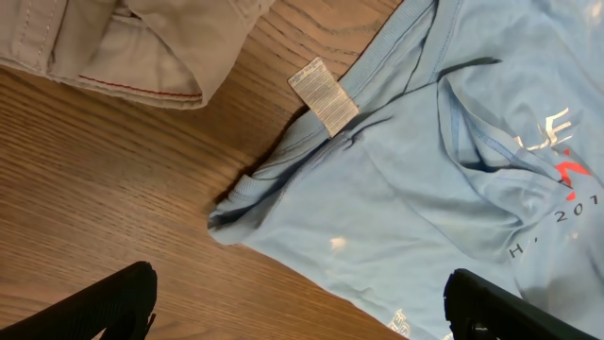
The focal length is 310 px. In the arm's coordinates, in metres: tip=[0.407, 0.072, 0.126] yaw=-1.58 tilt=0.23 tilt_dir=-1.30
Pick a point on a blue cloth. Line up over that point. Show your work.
Blue cloth: at (454, 184)
Spot straight below the gripper: (260, 148)
Gap right in the image ~ 0.157 m
Gap up in the image ~ -0.039 m
Image right, in the arm's axes = (cos(yaw), sin(yaw)) = (cos(-1.58), sin(-1.58)) = (-0.009, -1.000)
Image up, in the arm's axes = (-sin(yaw), cos(yaw)) = (1.000, -0.009)
Move = gap right * image right + gap up * image up = 0.157 * (-0.009, -1.000) + (-0.039) * (1.000, -0.009) = (-0.040, -0.157) m
Goal = tip + move = (0.407, 0.072) + (-0.040, -0.157) = (0.367, -0.085) m
Distance to move = sqrt((-0.040)**2 + (-0.157)**2) = 0.162 m
Lined up before moving (within 0.02 m)? 0.162 >= 0.02, so no
